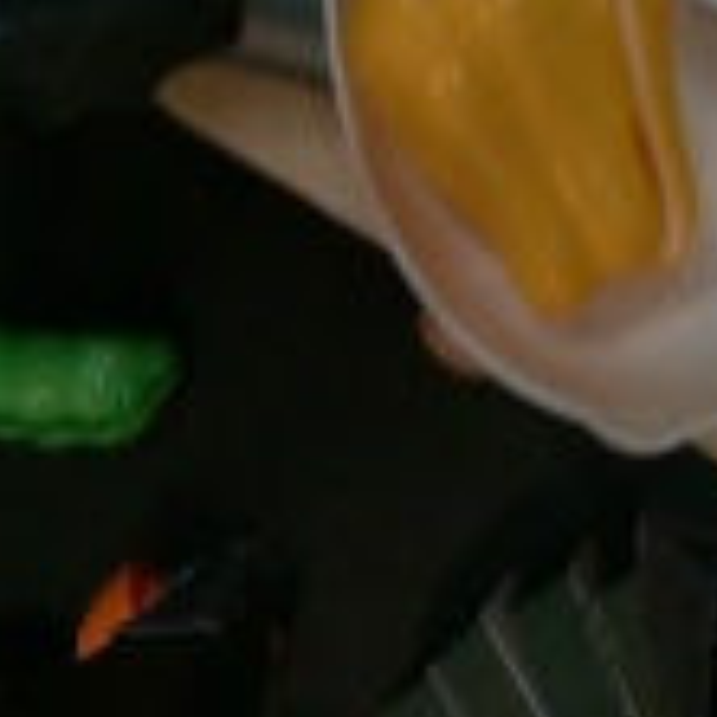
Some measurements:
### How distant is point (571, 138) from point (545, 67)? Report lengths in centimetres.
around 1.0 centimetres

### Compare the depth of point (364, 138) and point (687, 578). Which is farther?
point (364, 138)

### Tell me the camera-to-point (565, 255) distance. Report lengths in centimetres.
around 17.9 centimetres

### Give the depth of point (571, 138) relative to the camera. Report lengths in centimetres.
around 17.2 centimetres

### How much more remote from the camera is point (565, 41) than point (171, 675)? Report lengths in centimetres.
around 6.4 centimetres

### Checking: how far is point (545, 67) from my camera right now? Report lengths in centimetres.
around 16.9 centimetres

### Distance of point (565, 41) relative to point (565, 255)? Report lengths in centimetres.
around 2.8 centimetres

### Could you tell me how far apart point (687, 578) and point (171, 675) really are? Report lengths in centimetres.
around 6.3 centimetres

